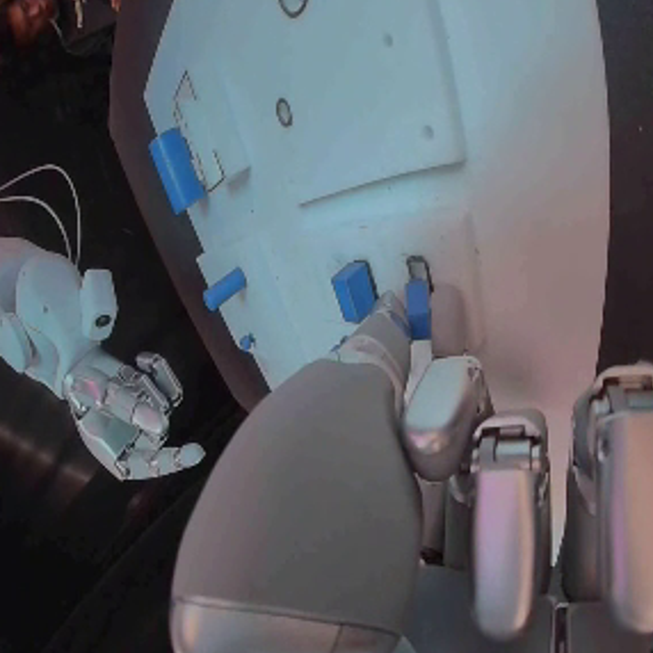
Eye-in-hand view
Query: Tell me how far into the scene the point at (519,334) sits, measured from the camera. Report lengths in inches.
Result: 5
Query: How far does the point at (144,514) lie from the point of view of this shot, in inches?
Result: 38
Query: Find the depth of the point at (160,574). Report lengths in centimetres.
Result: 73
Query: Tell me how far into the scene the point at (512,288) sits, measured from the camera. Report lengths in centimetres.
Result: 11
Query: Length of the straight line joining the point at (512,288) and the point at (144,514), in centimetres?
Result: 125
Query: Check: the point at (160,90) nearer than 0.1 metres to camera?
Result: no
